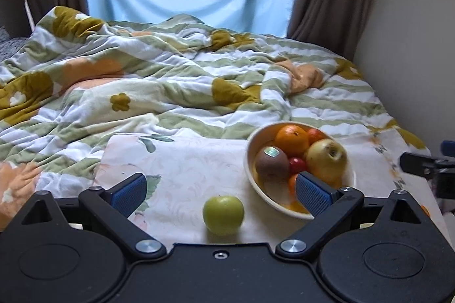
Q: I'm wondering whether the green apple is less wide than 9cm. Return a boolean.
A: true
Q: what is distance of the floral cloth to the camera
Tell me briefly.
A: Seen from the camera, the floral cloth lies at a depth of 37.6cm.
